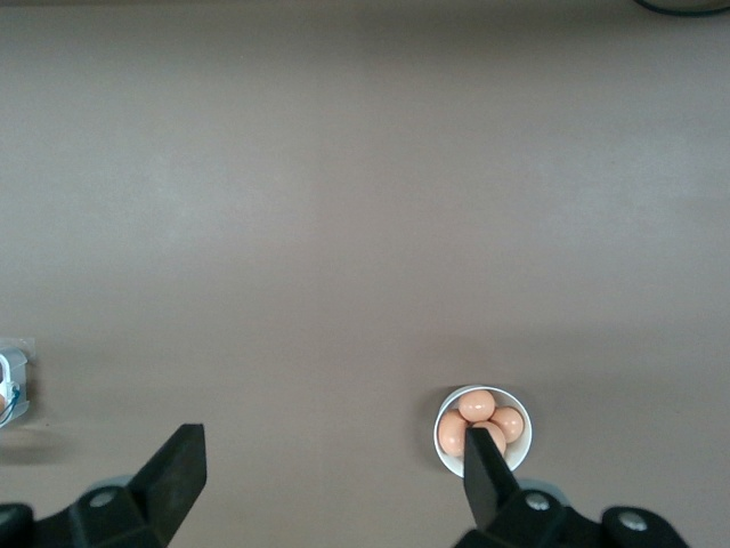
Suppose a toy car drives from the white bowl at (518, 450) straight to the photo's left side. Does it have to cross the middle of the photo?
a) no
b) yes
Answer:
b) yes
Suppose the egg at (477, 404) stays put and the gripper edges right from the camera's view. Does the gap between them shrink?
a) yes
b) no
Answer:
a) yes
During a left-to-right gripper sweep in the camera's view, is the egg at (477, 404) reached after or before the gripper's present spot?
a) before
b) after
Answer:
b) after
